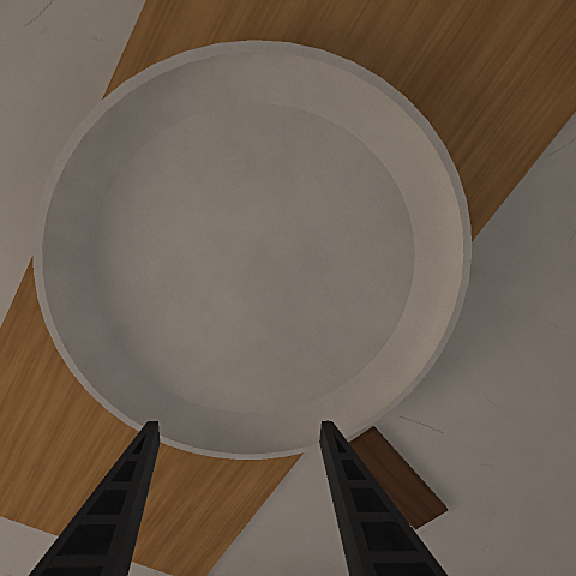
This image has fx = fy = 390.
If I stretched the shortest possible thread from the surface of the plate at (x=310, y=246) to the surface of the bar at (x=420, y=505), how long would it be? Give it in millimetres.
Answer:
29
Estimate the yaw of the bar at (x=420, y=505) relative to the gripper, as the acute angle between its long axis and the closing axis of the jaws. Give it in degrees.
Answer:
49
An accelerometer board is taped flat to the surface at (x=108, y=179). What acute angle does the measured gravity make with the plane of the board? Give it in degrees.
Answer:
69
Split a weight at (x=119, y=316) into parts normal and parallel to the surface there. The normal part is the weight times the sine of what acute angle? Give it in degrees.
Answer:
90
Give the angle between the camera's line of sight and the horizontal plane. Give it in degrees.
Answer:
68
